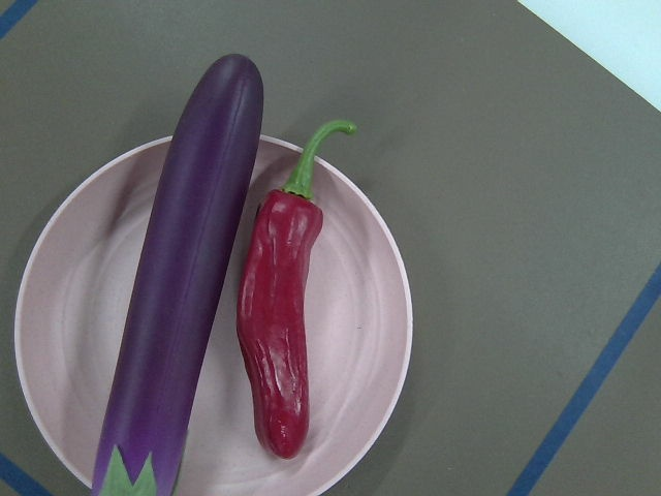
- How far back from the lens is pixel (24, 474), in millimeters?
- Approx. 257 mm.
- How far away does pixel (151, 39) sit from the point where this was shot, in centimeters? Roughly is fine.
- Approx. 29 cm.
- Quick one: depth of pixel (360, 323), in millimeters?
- Approx. 268 mm.
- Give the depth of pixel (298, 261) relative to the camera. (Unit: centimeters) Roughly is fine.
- Approx. 24 cm.
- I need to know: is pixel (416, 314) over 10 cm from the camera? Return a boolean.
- True
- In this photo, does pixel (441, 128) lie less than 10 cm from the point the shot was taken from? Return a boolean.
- False
